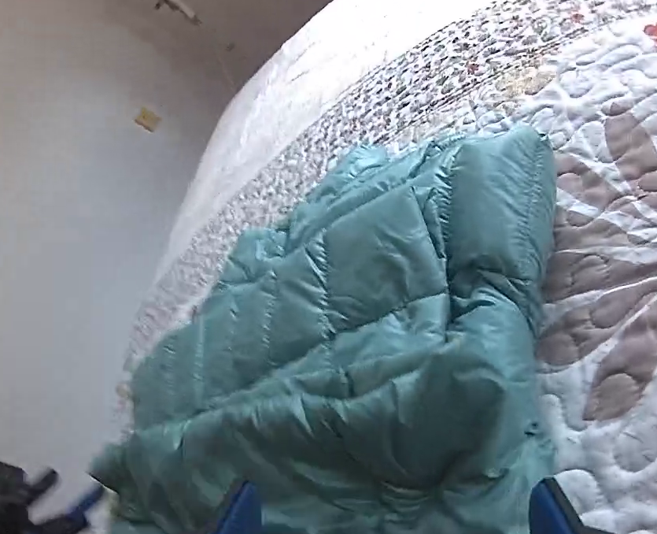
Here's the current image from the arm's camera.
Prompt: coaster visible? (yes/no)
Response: no

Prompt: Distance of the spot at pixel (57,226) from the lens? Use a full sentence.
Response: From the lens, the spot at pixel (57,226) is about 139.4cm away.

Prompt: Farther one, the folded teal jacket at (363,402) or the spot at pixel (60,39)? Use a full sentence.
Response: Given the folded teal jacket at (363,402) and the spot at pixel (60,39), the farther one from the lens is the spot at pixel (60,39).

